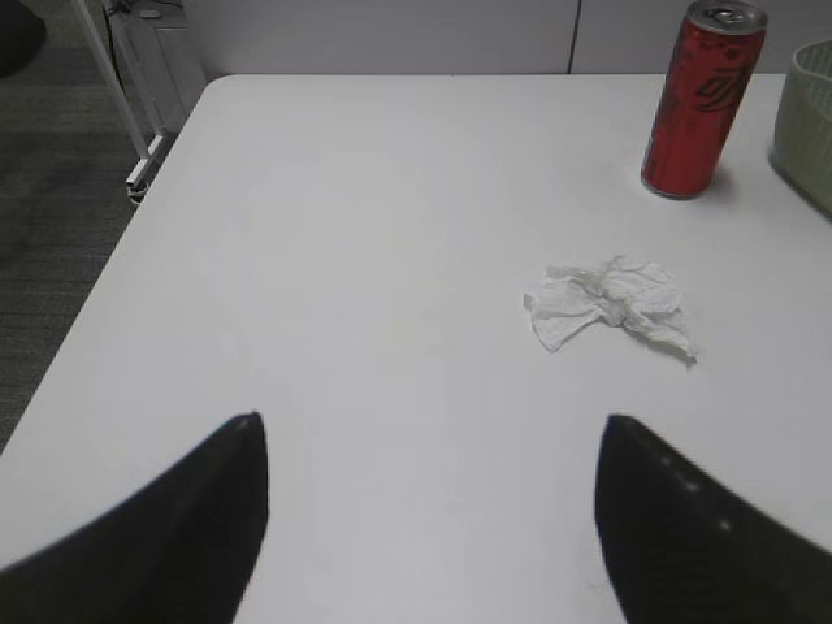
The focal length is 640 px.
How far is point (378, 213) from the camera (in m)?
0.522
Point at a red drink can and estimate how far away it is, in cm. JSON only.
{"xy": [718, 48], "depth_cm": 43.2}
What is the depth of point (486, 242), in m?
0.495
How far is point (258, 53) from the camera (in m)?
0.668
